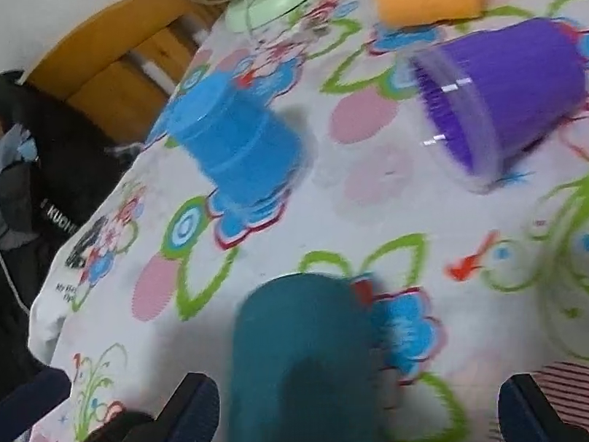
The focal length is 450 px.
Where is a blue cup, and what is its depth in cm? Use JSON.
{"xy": [237, 140], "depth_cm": 25.6}
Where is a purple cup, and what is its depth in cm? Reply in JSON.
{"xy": [492, 91], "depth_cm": 17.1}
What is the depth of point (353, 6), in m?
0.386
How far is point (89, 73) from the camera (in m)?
0.749
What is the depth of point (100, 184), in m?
0.893
